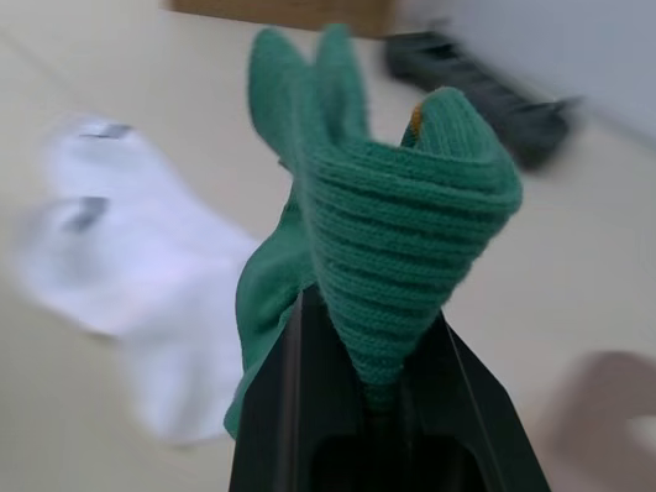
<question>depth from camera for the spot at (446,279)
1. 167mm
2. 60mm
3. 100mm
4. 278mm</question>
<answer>2. 60mm</answer>
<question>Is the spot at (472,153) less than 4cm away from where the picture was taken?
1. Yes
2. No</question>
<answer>2. No</answer>
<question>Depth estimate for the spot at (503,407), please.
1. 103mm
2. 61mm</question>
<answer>2. 61mm</answer>
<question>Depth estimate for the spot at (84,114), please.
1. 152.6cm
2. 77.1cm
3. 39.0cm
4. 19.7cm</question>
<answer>3. 39.0cm</answer>
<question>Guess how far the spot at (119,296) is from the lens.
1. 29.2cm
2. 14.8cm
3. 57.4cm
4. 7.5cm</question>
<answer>1. 29.2cm</answer>
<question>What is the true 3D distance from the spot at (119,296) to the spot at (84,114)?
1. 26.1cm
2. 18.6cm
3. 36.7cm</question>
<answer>2. 18.6cm</answer>
